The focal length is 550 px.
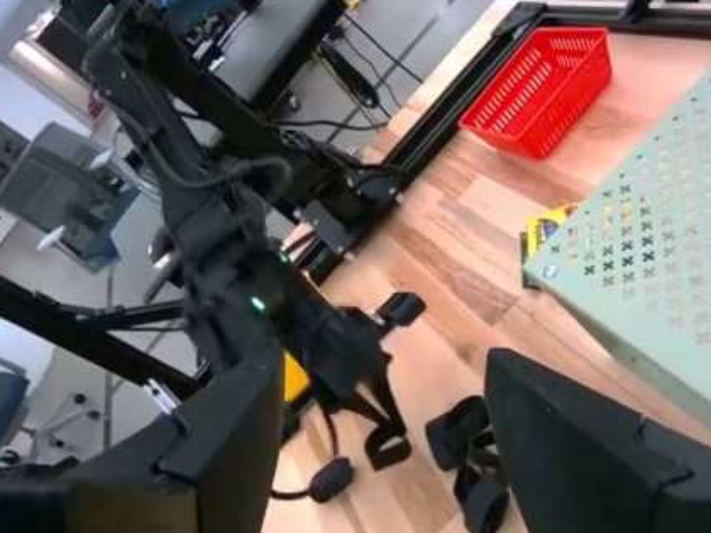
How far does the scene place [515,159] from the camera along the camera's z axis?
0.667 meters

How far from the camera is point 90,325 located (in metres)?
0.700

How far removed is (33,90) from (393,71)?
11.170 feet

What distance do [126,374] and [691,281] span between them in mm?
682

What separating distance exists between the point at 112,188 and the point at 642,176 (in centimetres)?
367.9

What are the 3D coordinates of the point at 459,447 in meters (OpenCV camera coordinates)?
(0.088, 0.155, 0.471)

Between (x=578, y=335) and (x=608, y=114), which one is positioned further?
(x=608, y=114)

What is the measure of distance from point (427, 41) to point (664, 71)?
8.985 ft

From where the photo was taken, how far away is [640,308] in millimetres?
310

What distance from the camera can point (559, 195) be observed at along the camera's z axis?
58.8 centimetres

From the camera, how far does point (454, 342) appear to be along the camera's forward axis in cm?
57.2

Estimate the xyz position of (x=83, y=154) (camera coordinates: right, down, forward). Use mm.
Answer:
(-1795, -737, 3570)

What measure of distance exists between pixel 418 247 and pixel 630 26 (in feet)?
1.137

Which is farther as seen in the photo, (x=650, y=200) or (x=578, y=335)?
(x=578, y=335)

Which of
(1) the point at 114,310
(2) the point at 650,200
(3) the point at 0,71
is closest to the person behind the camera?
(2) the point at 650,200

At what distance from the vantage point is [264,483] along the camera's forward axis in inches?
3.45

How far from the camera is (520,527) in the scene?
42.4 centimetres

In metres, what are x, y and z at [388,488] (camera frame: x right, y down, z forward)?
(0.031, 0.213, 0.526)

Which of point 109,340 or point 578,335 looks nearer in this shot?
point 578,335

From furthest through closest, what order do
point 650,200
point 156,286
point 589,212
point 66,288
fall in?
point 66,288 → point 156,286 → point 589,212 → point 650,200

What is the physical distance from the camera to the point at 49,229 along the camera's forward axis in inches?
136.99

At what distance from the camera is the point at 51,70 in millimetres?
4723

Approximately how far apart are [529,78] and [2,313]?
703 mm
